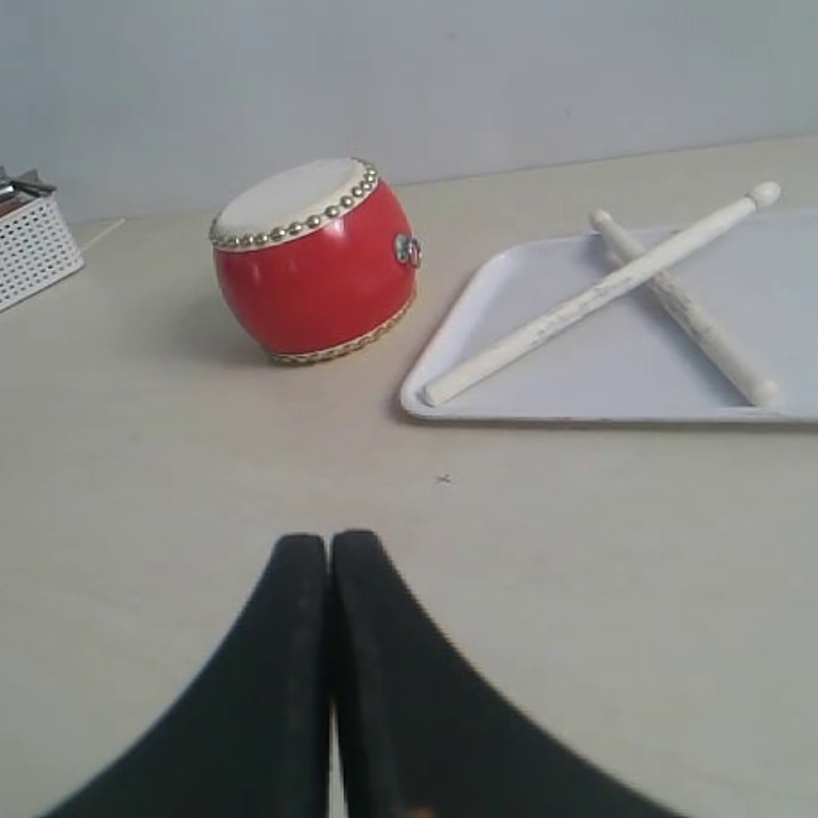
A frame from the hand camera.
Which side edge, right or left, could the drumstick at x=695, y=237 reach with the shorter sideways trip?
Right
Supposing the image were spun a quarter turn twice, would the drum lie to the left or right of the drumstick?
Right
